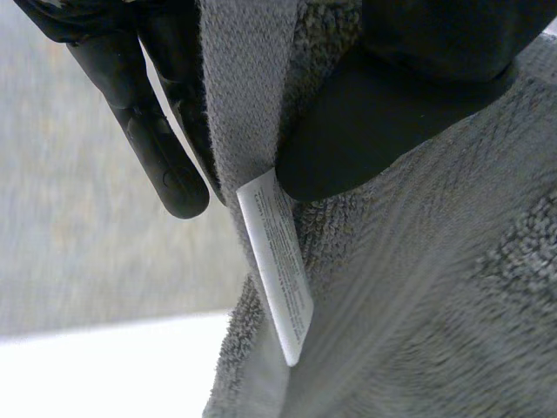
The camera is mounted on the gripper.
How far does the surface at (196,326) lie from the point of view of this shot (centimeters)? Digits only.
56.7
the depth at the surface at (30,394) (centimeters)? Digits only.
38.5
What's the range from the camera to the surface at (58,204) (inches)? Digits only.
20.6
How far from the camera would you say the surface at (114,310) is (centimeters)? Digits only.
56.3
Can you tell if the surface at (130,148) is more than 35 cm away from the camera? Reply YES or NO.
YES
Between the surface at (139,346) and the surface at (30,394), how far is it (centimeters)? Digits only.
13.8
